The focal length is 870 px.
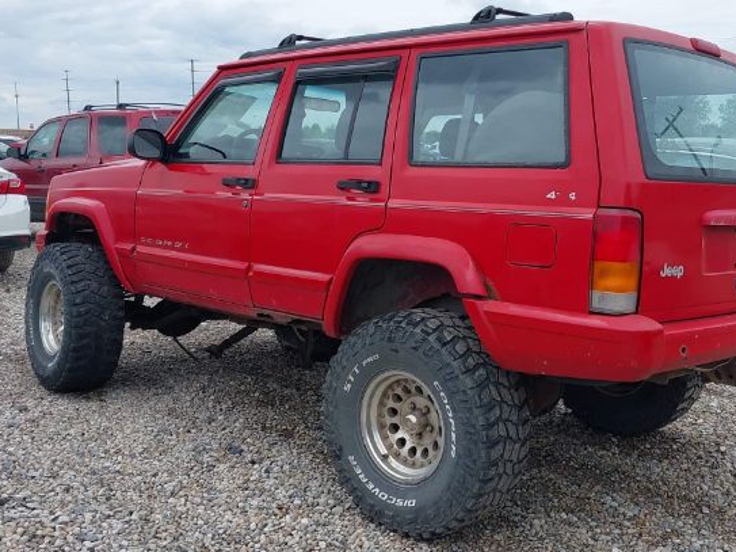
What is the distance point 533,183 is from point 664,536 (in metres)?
1.52

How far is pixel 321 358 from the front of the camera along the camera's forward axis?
4.56 meters

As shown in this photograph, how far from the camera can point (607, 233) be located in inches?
107

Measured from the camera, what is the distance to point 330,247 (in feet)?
11.9

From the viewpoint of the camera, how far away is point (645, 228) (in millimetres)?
2750

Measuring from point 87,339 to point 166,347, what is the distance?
1447 mm

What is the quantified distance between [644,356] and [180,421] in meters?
2.79

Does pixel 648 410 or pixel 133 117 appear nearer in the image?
pixel 648 410

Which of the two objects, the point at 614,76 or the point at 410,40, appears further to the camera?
the point at 410,40

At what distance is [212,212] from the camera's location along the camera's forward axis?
169 inches

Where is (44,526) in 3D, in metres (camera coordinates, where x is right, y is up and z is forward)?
(-1.24, -0.97, 3.47)

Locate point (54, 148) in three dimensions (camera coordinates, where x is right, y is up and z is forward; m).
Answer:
(-4.10, 1.68, 11.85)

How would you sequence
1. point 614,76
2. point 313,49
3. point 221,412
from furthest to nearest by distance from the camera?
point 221,412
point 313,49
point 614,76

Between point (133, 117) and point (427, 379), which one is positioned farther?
point (133, 117)

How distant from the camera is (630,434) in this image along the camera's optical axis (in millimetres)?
4307

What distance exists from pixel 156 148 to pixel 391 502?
2301 millimetres

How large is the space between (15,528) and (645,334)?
2481mm

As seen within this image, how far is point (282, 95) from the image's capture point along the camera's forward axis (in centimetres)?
412

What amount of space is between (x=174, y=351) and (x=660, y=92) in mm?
4182

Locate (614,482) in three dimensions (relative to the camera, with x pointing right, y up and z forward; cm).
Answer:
(111, -93, 383)

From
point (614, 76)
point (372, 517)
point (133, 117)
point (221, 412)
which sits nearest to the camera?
point (614, 76)

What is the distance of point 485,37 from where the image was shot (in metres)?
3.27

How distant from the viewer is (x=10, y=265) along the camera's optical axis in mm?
9814
